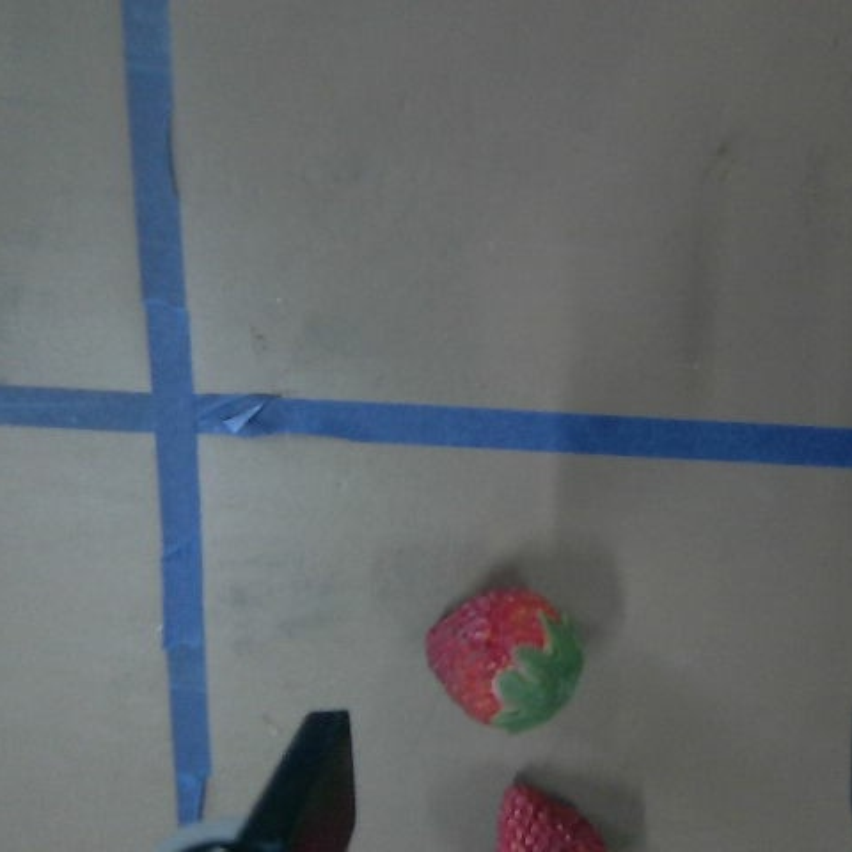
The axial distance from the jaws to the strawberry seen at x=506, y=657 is twenty-three millimetres.
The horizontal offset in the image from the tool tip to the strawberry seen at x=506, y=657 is nineteen millimetres left.
